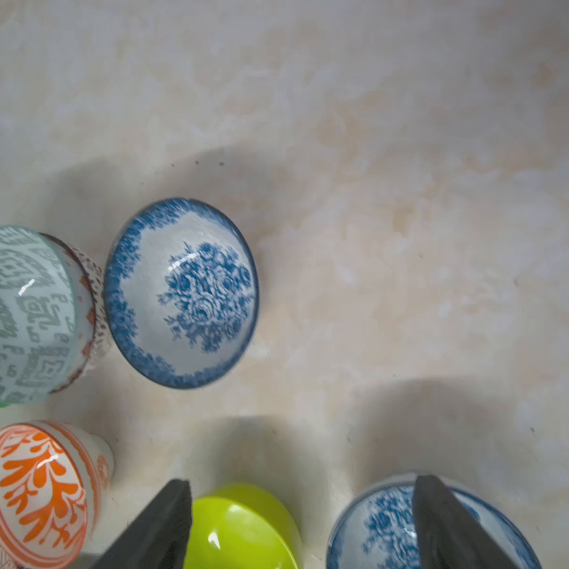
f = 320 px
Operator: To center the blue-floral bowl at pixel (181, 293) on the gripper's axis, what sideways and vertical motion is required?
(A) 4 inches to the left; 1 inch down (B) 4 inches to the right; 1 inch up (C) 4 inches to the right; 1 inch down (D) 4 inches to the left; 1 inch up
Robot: (A) 4 inches to the left; 1 inch down
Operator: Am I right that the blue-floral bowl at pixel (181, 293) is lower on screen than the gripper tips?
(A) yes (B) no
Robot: (B) no
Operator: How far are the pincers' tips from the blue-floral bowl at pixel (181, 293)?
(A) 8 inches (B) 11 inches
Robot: (A) 8 inches
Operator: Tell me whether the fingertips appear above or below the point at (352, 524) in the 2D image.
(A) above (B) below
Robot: (A) above
